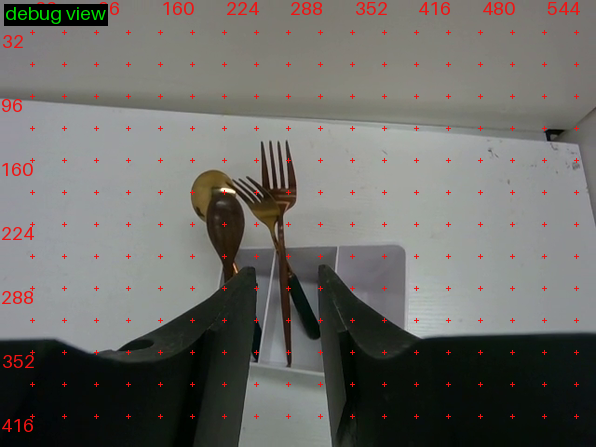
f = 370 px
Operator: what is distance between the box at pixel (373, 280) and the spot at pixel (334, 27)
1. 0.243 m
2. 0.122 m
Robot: 1.
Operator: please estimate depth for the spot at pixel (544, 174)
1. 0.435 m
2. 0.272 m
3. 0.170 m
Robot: 1.
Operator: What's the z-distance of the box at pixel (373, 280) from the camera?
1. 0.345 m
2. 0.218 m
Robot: 1.
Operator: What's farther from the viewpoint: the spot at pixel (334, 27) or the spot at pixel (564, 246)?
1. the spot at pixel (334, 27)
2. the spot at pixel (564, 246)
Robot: 2.
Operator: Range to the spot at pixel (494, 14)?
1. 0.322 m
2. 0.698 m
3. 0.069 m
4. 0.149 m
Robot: 1.
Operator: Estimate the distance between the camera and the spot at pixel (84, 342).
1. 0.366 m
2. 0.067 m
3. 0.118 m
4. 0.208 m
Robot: 1.
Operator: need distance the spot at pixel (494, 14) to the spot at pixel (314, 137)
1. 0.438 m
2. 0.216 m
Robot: 2.
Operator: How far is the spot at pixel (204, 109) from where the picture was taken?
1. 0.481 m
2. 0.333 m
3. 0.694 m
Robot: 1.
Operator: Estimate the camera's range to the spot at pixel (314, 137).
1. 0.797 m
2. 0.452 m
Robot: 2.
